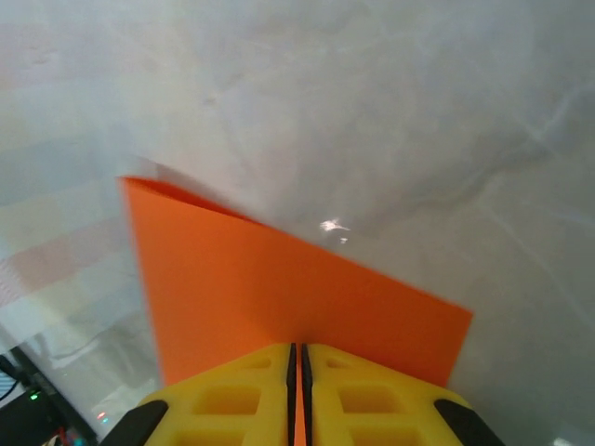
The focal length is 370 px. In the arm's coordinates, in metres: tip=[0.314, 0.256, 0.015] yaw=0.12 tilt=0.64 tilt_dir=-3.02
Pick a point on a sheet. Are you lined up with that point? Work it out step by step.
Sheet: at (278, 280)
Spot straight below the gripper: (305, 354)
Error right in the image ≈ -0.006 m
Error up in the image ≈ 0.023 m
Image right, in the arm's axes = (cos(yaw), sin(yaw)) = (cos(0.12), sin(0.12)) = (0.993, 0.120)
Image up, in the arm's axes = (-sin(yaw), cos(yaw)) = (-0.120, 0.993)
Move = error right * image right + error up * image up = -0.006 * (0.993, 0.120) + 0.023 * (-0.120, 0.993) = (-0.009, 0.022) m
Goal = tip + move = (0.314, 0.256) + (-0.009, 0.022) = (0.305, 0.278) m
Distance to move = sqrt((-0.009)^2 + 0.022^2) = 0.024 m
Lined up (within 0.02 m)? 0.024 >= 0.02, so no
